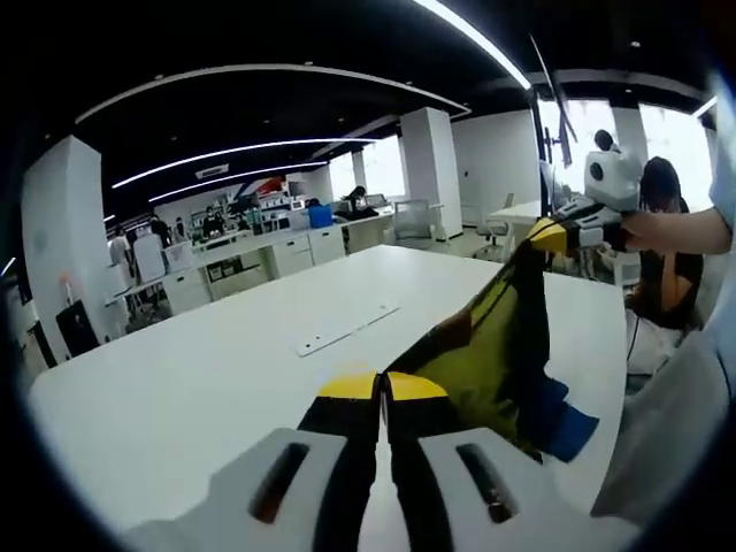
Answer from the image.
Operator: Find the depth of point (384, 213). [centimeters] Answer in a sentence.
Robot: From where the picture was taken, point (384, 213) is about 311 cm away.
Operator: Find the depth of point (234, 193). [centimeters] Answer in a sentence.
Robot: From where the picture was taken, point (234, 193) is about 556 cm away.
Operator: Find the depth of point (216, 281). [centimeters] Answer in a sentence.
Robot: From where the picture was taken, point (216, 281) is about 385 cm away.
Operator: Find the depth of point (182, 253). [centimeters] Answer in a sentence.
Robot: From where the picture was taken, point (182, 253) is about 164 cm away.
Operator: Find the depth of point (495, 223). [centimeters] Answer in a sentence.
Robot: From where the picture was taken, point (495, 223) is about 299 cm away.
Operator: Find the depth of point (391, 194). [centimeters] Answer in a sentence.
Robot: From where the picture was taken, point (391, 194) is about 563 cm away.
